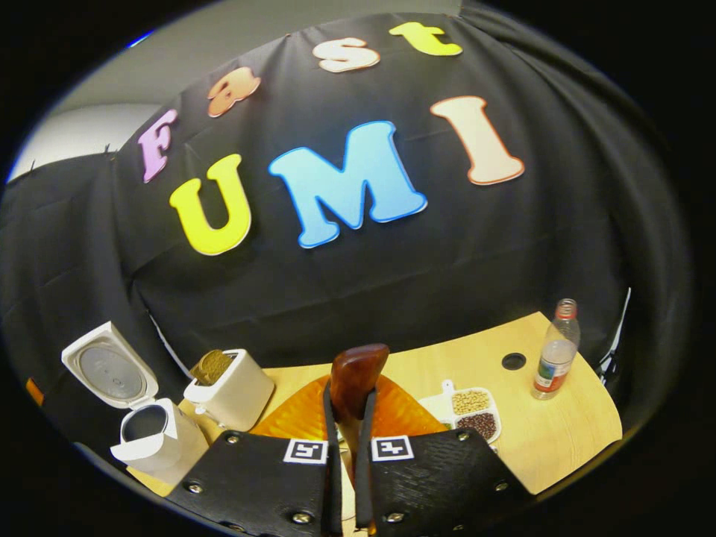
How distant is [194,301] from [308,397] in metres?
0.844

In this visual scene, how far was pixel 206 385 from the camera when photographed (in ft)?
1.323

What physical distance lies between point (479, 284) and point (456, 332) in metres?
0.181

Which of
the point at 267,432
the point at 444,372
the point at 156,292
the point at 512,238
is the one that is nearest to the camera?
the point at 267,432

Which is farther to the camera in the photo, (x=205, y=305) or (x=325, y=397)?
(x=205, y=305)

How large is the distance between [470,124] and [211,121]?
0.787 m

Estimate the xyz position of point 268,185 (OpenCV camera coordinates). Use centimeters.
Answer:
(-24.5, -26.2, 59.3)

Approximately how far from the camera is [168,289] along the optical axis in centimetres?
68.0

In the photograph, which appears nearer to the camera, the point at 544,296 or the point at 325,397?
the point at 325,397

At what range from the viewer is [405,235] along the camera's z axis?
0.600 meters

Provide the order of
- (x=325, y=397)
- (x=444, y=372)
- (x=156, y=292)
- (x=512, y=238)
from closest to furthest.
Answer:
(x=325, y=397) → (x=444, y=372) → (x=512, y=238) → (x=156, y=292)

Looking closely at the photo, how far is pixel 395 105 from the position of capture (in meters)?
0.493

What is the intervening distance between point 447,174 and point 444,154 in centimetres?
6.5

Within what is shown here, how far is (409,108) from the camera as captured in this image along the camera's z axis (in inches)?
19.33

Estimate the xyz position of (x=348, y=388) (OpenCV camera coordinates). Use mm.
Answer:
(-3, 58, 90)

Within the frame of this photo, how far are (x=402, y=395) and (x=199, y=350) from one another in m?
0.976

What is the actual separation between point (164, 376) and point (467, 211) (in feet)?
4.339

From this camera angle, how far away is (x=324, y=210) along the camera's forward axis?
0.609 metres

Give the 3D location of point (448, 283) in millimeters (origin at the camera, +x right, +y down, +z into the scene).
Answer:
(247, 46, 619)

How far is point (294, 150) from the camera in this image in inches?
21.98

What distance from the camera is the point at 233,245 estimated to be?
64.6 cm

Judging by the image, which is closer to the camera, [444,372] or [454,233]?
[444,372]

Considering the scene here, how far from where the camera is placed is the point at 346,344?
28.26 inches
